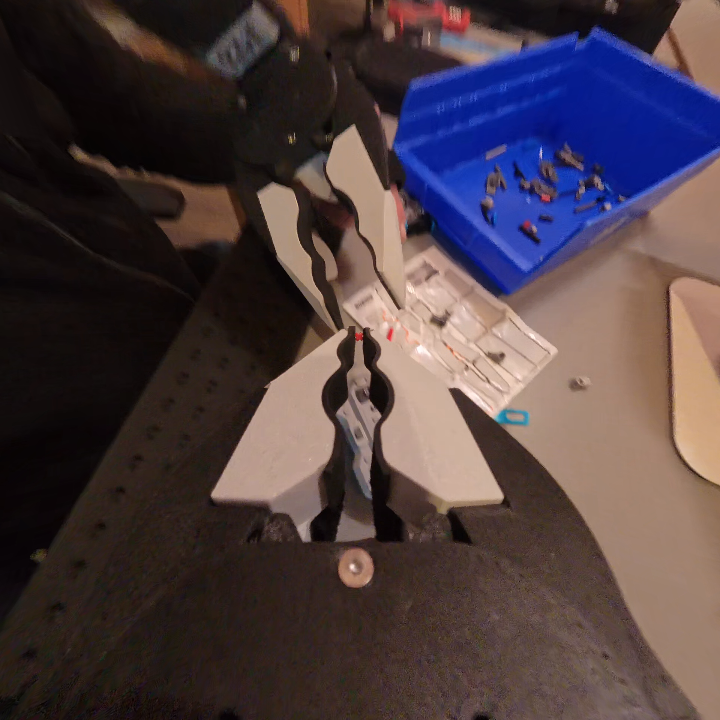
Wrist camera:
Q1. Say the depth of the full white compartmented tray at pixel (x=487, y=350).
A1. 283 millimetres

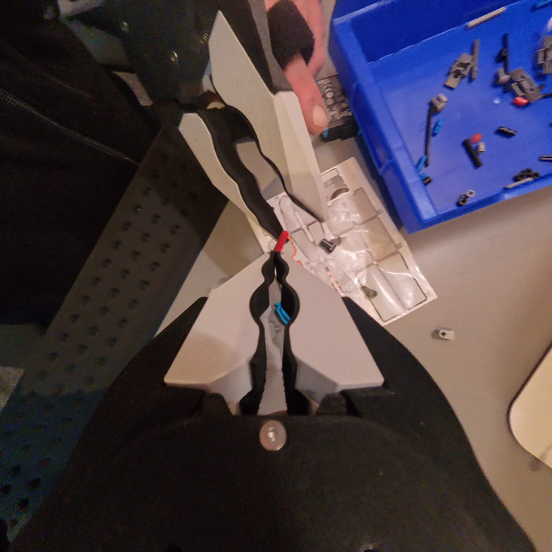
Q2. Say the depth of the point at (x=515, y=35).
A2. 240 millimetres

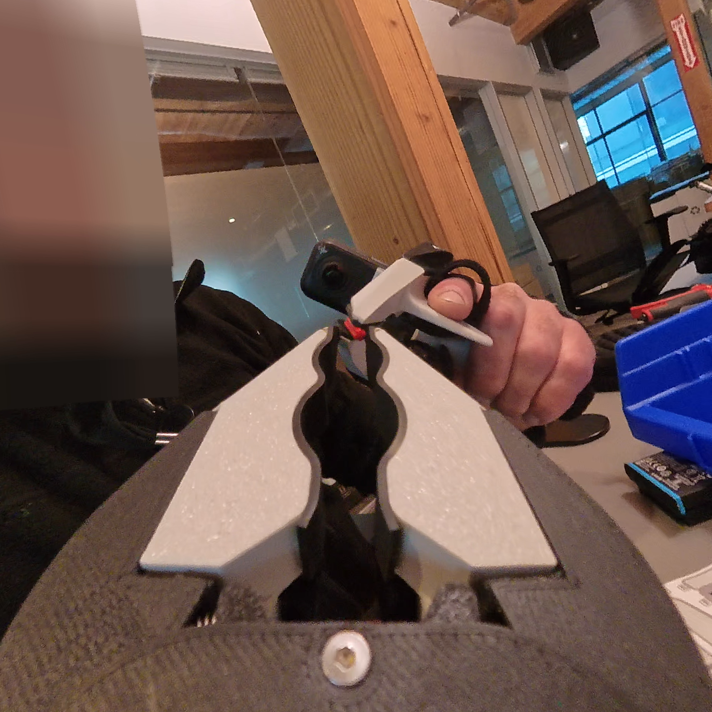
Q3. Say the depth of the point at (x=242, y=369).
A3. 412 millimetres

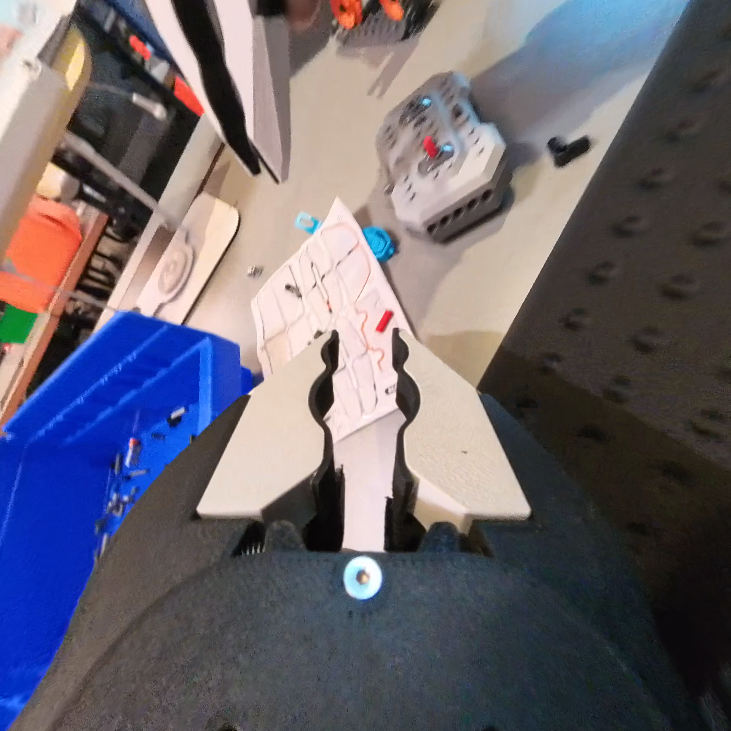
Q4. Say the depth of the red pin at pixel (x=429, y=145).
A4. 161 millimetres

